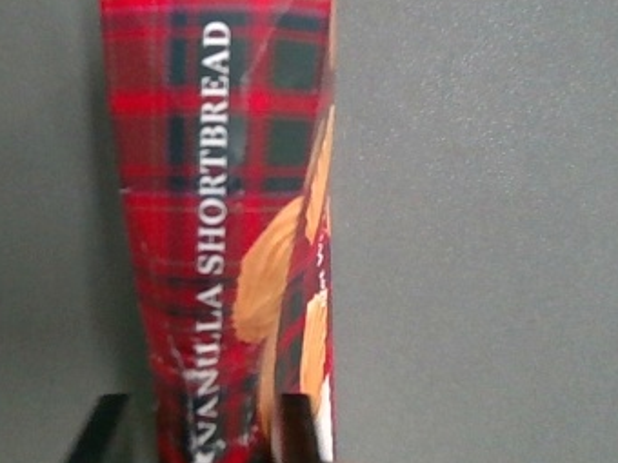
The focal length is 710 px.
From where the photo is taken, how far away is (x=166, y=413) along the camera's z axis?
0.398 feet

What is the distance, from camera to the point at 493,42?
0.220 meters

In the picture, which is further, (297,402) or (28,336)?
(28,336)

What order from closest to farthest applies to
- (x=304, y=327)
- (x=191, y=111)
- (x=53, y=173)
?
1. (x=191, y=111)
2. (x=304, y=327)
3. (x=53, y=173)

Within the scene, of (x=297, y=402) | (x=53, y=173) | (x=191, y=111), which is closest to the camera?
(x=191, y=111)

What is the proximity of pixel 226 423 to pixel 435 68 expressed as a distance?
0.141 metres

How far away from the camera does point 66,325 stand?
0.230m

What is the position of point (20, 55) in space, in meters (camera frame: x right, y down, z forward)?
(-0.091, -0.056, 0.213)

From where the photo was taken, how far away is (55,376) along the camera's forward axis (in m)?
0.233

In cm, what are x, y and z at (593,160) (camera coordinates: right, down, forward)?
(8.9, -2.3, 22.9)

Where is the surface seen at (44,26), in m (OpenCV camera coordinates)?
(-0.083, -0.064, 0.212)

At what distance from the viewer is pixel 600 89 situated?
22.5 centimetres

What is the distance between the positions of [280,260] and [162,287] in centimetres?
2.1

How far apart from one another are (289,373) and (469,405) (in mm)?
87

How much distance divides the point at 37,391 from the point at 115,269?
0.051m

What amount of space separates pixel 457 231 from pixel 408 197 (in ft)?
0.064

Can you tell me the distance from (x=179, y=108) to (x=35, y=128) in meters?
0.126

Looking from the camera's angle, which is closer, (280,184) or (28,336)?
(280,184)

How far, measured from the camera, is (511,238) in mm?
232

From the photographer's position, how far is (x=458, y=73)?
8.72 inches

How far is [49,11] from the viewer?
211mm

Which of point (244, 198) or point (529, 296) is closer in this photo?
point (244, 198)

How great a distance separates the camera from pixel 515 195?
23.0 centimetres
